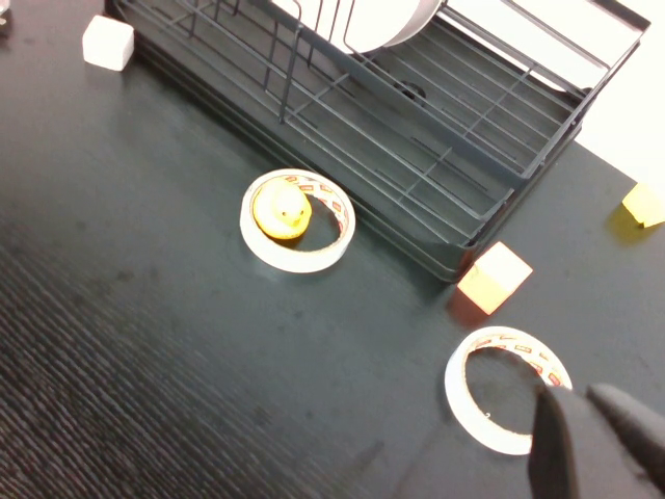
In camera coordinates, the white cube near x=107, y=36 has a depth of 55 cm.
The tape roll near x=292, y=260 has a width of 9 cm.
